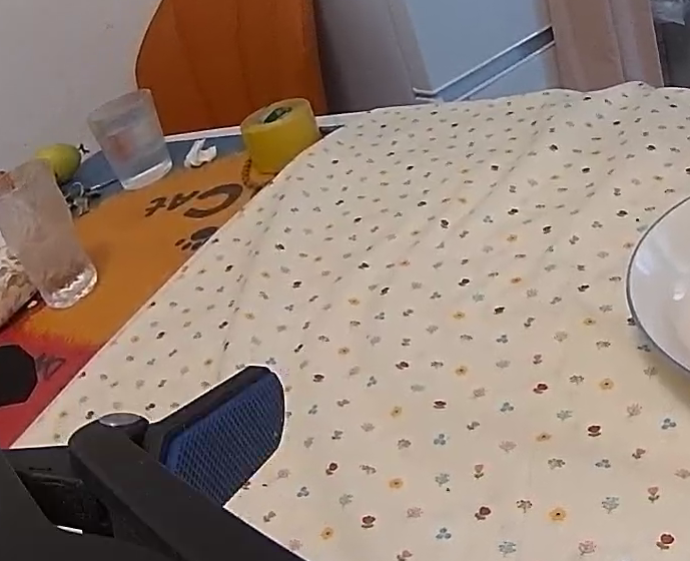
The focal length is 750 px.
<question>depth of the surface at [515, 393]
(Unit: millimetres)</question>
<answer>395mm</answer>
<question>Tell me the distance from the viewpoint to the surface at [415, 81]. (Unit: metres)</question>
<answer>1.229m</answer>
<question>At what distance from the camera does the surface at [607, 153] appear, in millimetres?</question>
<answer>568mm</answer>
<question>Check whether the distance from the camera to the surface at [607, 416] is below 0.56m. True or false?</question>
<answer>true</answer>
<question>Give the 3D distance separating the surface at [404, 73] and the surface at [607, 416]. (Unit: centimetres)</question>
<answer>97.8cm</answer>
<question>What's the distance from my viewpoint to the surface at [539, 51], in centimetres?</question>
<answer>134.0cm</answer>
